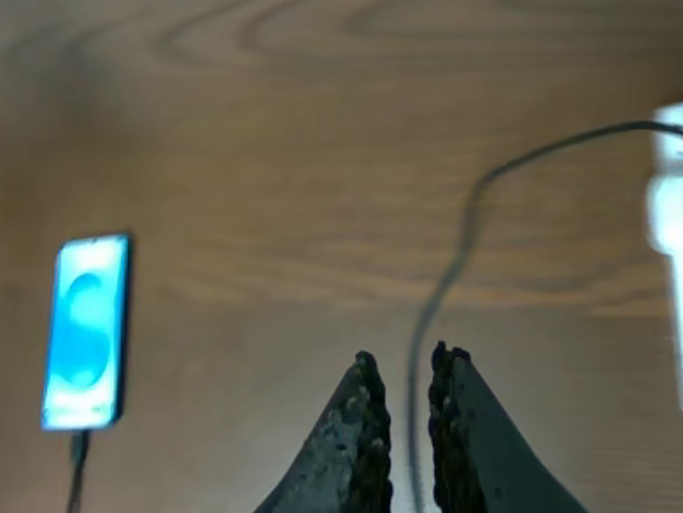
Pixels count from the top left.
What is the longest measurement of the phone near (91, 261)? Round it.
The true length of the phone near (91, 261), not its pixel size, is 16 cm.
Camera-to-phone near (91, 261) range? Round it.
The picture puts the phone near (91, 261) at a depth of 50 cm.
